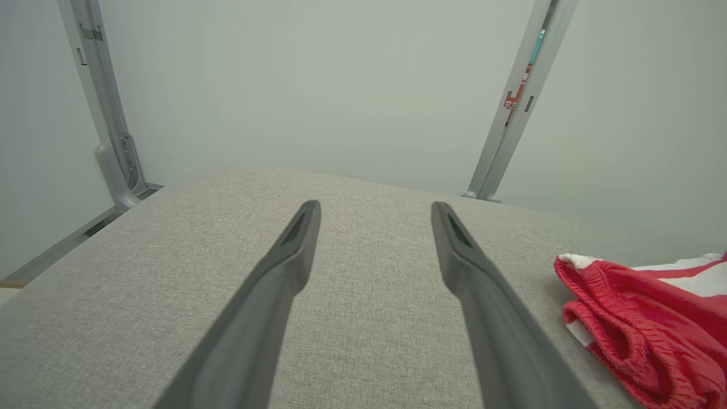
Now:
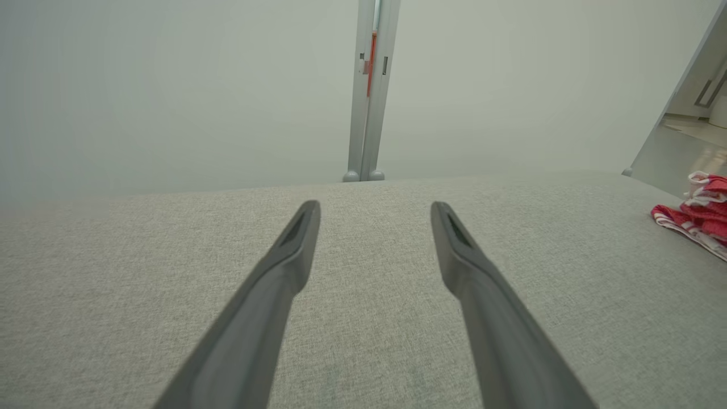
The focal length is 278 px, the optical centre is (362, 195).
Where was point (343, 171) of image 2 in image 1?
[463, 190]
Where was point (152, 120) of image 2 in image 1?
[328, 120]
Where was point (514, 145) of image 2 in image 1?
[650, 202]
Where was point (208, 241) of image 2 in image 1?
[393, 217]
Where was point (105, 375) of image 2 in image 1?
[354, 276]
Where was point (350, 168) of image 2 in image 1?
[470, 188]
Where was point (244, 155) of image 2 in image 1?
[385, 159]
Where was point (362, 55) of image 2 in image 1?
[510, 92]
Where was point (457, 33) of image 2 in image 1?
[610, 82]
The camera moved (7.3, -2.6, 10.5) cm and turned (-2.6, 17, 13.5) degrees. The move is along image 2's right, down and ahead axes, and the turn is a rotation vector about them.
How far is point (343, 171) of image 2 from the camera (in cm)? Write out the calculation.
Match in image 1: (463, 190)
Lens distortion: small
Corrected for the turn = (463, 190) rotated by (2.6, -17, -13.5) degrees = (372, 165)
Disparity in x = 372 - 343 = 29 px
Pixels from centre = 372 - 362 = 10 px
Depth = (focal length * move right - pixels from centre * move ahead) / disparity = (278 * 7.3 - 10 * 10.5) / 29 = (2029.4 - 105) / 29 = 1924.4 / 29 = 66.4 cm
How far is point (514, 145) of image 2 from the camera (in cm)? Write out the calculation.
Match in image 1: (650, 202)
Lens distortion: too large to triangulate
Depth: about 76.5 cm
